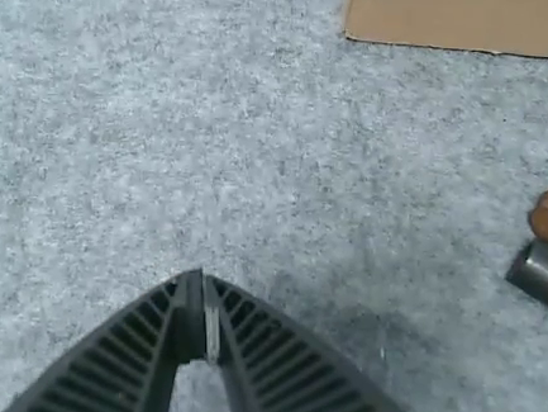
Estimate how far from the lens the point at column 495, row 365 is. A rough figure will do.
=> about 19 centimetres
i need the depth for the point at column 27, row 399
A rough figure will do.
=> about 9 centimetres
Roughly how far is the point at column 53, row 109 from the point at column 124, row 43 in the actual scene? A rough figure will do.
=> about 5 centimetres
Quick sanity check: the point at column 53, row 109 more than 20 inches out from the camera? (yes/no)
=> no
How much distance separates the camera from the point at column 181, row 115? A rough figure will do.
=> about 23 centimetres
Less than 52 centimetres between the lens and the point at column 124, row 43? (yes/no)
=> yes
